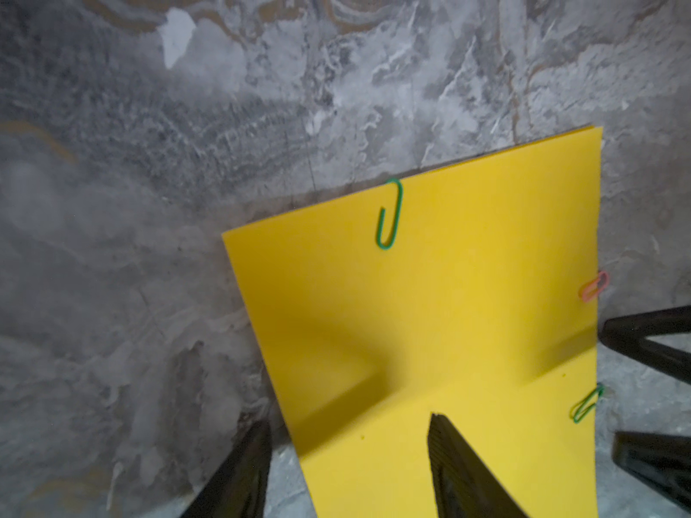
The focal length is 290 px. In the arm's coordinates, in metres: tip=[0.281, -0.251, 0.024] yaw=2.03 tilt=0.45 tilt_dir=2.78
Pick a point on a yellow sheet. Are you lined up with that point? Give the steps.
Yellow sheet: at (451, 324)
Going straight down, the gripper lands at: (344, 415)
Offset right in the picture ≈ 0.042 m
Offset up in the picture ≈ 0.026 m
Picture right, in the arm's axes = (cos(yaw), sin(yaw)) = (cos(2.03), sin(2.03)) = (-0.443, 0.896)
Picture up, in the arm's axes = (-sin(yaw), cos(yaw)) = (-0.896, -0.443)
Move = offset right × picture right + offset up × picture up = 0.042 × (-0.443, 0.896) + 0.026 × (-0.896, -0.443) = (-0.042, 0.026) m
Goal = tip + move = (0.281, -0.251) + (-0.042, 0.026) = (0.239, -0.225) m
Distance to move = √((-0.042)² + 0.026²) = 0.049 m
Lined up (within 0.02 m)? 0.049 ≥ 0.02, so no
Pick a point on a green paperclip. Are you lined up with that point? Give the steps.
Green paperclip: at (581, 411)
Going straight down, the gripper lands at: (344, 415)
Offset right in the picture ≈ 0.127 m
Offset up in the picture ≈ -0.028 m
Picture right, in the arm's axes = (cos(yaw), sin(yaw)) = (cos(2.03), sin(2.03)) = (-0.443, 0.896)
Picture up, in the arm's axes = (-sin(yaw), cos(yaw)) = (-0.896, -0.443)
Move = offset right × picture right + offset up × picture up = 0.127 × (-0.443, 0.896) + (-0.028) × (-0.896, -0.443) = (-0.031, 0.126) m
Goal = tip + move = (0.281, -0.251) + (-0.031, 0.126) = (0.250, -0.125) m
Distance to move = √((-0.031)² + 0.126²) = 0.130 m
Lined up (within 0.02 m)? 0.130 ≥ 0.02, so no
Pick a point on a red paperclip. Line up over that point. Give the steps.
Red paperclip: at (589, 290)
Going straight down, the gripper lands at: (344, 415)
Offset right in the picture ≈ 0.118 m
Offset up in the picture ≈ 0.032 m
Picture right, in the arm's axes = (cos(yaw), sin(yaw)) = (cos(2.03), sin(2.03)) = (-0.443, 0.896)
Picture up, in the arm's axes = (-sin(yaw), cos(yaw)) = (-0.896, -0.443)
Move = offset right × picture right + offset up × picture up = 0.118 × (-0.443, 0.896) + 0.032 × (-0.896, -0.443) = (-0.081, 0.092) m
Goal = tip + move = (0.281, -0.251) + (-0.081, 0.092) = (0.200, -0.159) m
Distance to move = √((-0.081)² + 0.092²) = 0.123 m
Lined up before the move (within 0.02 m)? 0.123 ≥ 0.02, so no
